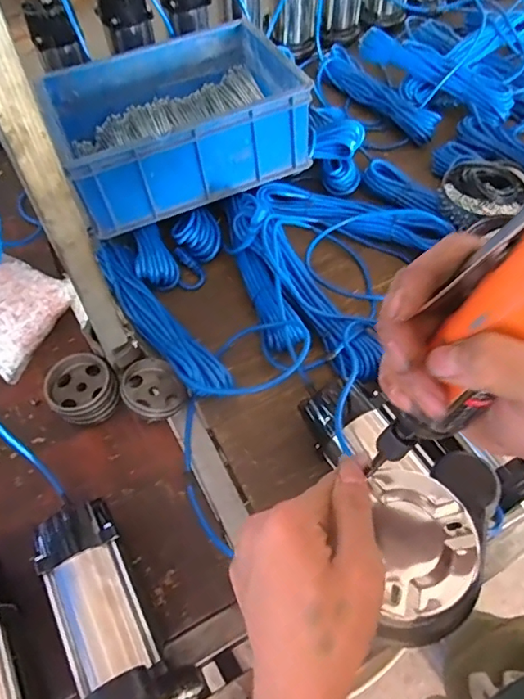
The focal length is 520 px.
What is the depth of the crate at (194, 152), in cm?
89.4
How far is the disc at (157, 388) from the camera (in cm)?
72.5
